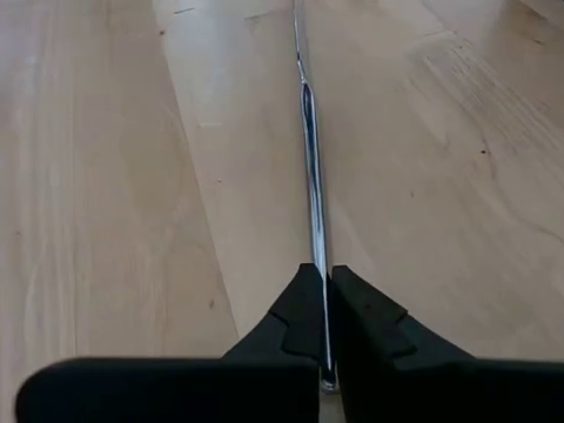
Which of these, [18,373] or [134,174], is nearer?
[18,373]

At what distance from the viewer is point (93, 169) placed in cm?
13.3

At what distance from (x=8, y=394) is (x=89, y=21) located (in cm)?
16.3

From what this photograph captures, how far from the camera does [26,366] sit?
100 millimetres

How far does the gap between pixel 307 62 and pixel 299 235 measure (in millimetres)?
77

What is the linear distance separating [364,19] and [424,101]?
54 millimetres

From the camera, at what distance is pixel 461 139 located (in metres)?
0.126

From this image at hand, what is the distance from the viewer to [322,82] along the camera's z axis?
0.144 meters

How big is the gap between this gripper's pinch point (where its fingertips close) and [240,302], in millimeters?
26

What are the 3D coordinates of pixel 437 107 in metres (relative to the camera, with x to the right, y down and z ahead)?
(0.056, -0.037, 0.135)

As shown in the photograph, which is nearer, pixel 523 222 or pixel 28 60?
pixel 523 222

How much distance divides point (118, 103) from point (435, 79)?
0.123 m

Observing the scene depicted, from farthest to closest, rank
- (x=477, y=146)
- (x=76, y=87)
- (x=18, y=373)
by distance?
(x=76, y=87) → (x=477, y=146) → (x=18, y=373)

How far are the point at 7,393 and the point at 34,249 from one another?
41 mm

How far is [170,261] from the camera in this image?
111 mm

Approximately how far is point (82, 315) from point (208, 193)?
50 millimetres

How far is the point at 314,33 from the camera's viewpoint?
0.160m

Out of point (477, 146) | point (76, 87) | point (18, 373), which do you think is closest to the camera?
point (18, 373)

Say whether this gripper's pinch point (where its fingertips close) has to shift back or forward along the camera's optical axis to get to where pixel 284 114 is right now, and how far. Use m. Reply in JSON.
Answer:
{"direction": "forward", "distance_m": 0.026}

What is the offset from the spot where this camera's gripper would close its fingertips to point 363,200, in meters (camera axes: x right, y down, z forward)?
(0.012, -0.022, 0.006)

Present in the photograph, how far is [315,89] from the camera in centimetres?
14.2

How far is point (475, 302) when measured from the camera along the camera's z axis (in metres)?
0.098

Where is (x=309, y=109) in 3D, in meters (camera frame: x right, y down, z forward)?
(0.010, -0.037, 0.136)

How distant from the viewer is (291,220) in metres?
0.113

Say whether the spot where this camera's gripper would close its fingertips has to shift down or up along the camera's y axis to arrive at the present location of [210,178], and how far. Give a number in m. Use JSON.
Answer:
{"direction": "up", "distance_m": 0.030}

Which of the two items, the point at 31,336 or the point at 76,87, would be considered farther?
the point at 76,87

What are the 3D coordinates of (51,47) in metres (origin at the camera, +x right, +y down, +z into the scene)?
(-0.105, -0.075, 0.173)
